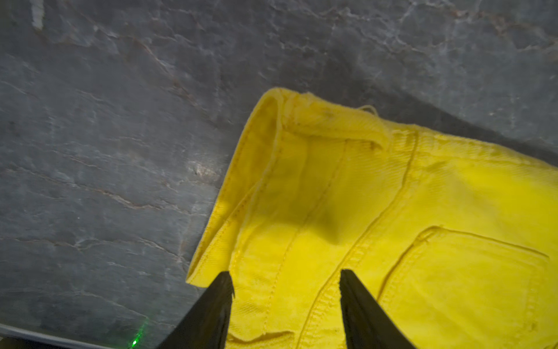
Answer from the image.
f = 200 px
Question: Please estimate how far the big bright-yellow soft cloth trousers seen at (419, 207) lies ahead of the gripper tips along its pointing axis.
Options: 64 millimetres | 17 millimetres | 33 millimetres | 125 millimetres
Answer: 33 millimetres

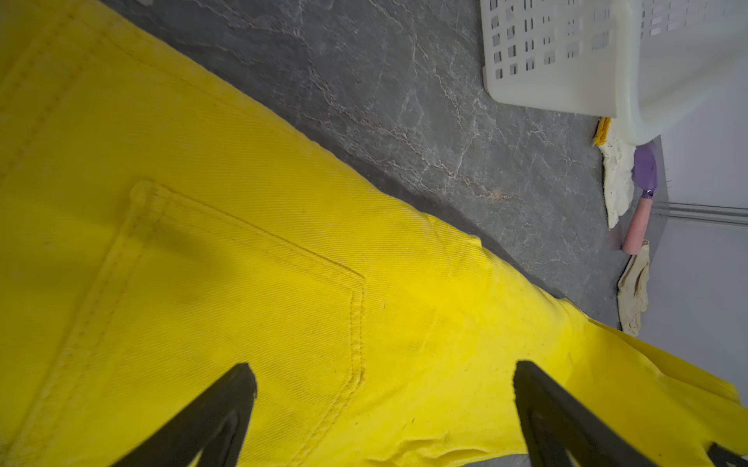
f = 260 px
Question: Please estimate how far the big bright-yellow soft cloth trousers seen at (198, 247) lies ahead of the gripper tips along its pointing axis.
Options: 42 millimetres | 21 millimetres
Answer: 42 millimetres

